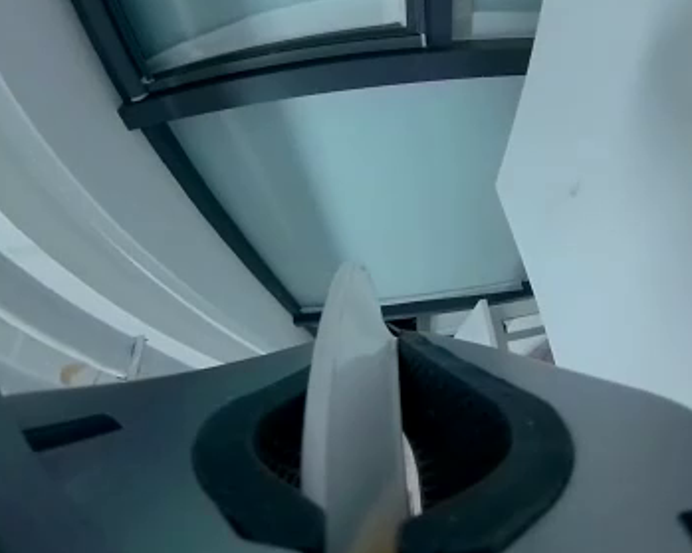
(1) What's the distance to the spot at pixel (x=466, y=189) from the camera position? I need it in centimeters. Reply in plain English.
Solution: The distance between the lens and the spot at pixel (x=466, y=189) is 106.4 cm.
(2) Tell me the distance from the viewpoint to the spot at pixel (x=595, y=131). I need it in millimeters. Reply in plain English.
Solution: In this image, the depth of the spot at pixel (x=595, y=131) is roughly 275 mm.
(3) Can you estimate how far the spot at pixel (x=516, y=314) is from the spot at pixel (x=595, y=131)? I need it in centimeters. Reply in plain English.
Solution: The Euclidean distance from the spot at pixel (x=595, y=131) to the spot at pixel (x=516, y=314) measures 205.3 cm.
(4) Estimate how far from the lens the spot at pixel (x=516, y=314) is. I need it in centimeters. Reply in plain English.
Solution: From the lens, the spot at pixel (x=516, y=314) is about 204.8 cm away.
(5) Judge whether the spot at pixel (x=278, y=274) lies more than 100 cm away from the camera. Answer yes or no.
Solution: Yes
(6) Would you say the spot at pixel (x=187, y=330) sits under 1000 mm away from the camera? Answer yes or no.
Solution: No
